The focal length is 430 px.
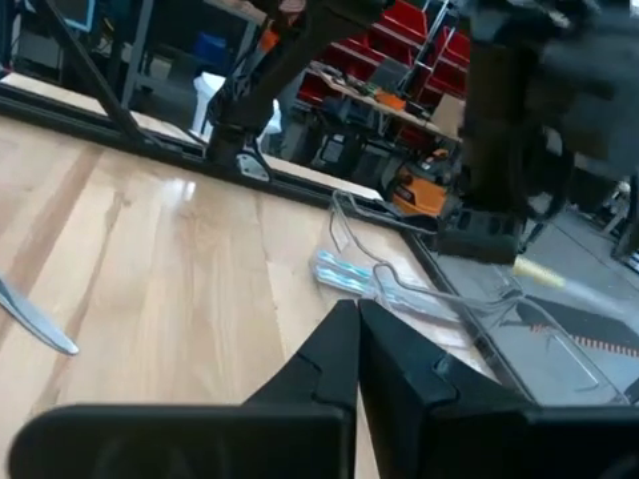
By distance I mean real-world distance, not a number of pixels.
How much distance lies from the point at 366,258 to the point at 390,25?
4059 mm

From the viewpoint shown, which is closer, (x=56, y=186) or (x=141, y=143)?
(x=56, y=186)

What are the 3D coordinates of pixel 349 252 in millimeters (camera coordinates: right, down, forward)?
(45, 20, 662)

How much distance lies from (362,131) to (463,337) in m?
2.790

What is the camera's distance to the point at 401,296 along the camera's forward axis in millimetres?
617

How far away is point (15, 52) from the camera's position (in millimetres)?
2247

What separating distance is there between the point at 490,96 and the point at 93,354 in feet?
1.147

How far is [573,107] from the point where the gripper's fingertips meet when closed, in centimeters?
19.9

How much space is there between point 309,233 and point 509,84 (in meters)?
0.432

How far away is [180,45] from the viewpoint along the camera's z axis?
9.602 feet

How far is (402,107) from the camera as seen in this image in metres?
3.158

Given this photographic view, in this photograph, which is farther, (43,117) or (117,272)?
(43,117)

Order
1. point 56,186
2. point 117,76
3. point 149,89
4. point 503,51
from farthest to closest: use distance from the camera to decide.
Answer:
point 149,89 > point 117,76 > point 56,186 > point 503,51

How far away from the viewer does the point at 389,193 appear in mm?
3268

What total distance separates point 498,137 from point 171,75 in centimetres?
314.3

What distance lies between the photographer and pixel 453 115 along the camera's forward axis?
10.337 ft

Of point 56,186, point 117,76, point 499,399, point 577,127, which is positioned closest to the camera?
point 499,399

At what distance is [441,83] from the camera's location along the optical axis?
4.453m

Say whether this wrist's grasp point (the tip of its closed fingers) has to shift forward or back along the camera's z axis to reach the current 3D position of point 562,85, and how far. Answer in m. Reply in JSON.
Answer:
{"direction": "forward", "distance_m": 0.126}

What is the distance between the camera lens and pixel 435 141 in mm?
3459

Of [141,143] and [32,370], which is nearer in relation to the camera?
[32,370]

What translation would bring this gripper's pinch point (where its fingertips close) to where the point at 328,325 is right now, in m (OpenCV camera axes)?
(-0.007, -0.001, -0.022)

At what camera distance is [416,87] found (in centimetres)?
450.6

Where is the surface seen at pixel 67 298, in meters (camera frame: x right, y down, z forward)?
(-0.221, 0.052, 0.369)

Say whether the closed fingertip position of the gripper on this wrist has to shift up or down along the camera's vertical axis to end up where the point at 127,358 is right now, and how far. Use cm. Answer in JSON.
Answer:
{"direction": "down", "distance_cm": 7.8}

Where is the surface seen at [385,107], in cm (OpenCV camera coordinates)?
(46.2, -93.3, 303.9)
